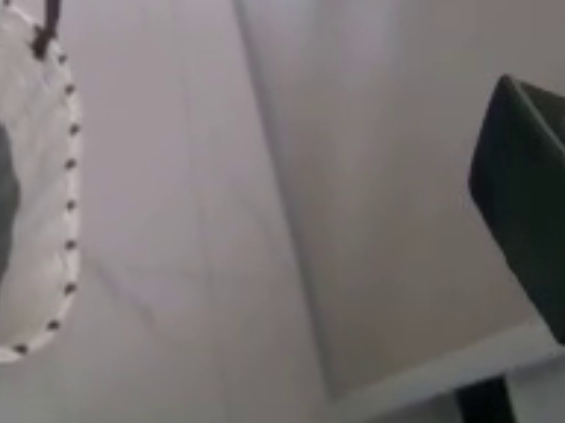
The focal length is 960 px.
Depth reading at the spot at pixel [25, 210]? A rough figure will do.
0.8m
Tell me the distance from the viewpoint to the spot at pixel [166, 345]. A rough figure will do.
1.2m
how far away is the spot at pixel [398, 57] from the camera in this shot
A rough figure will do.
1.3m
How far is the spot at pixel [457, 295] from the spot at pixel [398, 57]? A rough figure will do.
0.3m
camera to the spot at pixel [457, 295] distance pls
A rough figure will do.
1.2m
